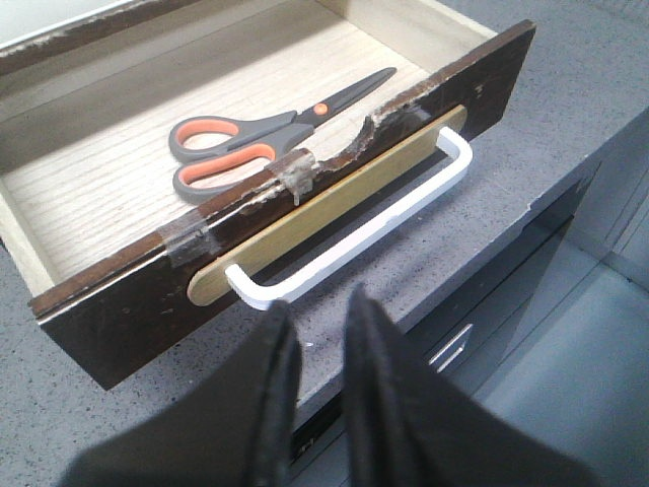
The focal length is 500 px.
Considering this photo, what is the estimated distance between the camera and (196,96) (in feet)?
1.25

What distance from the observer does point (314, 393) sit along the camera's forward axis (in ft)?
1.17

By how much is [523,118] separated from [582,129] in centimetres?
5.8

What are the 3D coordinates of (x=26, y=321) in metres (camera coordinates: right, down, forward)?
(-0.237, 0.080, 0.399)

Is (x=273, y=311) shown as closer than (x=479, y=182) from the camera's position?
Yes

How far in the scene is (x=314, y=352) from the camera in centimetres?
37.4

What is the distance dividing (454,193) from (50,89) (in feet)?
1.12

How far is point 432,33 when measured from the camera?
35.0 cm

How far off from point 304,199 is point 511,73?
6.19 inches

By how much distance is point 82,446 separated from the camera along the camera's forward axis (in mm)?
336

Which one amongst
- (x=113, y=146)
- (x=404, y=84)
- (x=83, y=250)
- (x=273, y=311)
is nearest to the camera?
(x=273, y=311)

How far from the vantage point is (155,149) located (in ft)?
1.14

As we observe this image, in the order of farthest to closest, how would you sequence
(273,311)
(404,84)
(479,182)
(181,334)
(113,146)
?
(479,182), (404,84), (113,146), (181,334), (273,311)

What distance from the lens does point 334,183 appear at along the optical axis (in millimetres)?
235

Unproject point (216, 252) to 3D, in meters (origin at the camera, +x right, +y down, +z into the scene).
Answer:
(-0.045, 0.013, 0.207)

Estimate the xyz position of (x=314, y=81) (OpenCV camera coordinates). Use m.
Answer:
(-0.008, -0.112, 0.399)

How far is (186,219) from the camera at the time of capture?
19.2cm

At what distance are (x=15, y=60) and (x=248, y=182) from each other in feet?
0.58

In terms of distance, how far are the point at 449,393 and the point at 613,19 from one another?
2.373 ft

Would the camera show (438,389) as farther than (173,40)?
No

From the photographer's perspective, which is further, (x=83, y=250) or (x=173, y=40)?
(x=173, y=40)

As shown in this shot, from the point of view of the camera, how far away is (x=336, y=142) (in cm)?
35.4

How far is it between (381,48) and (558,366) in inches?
34.37
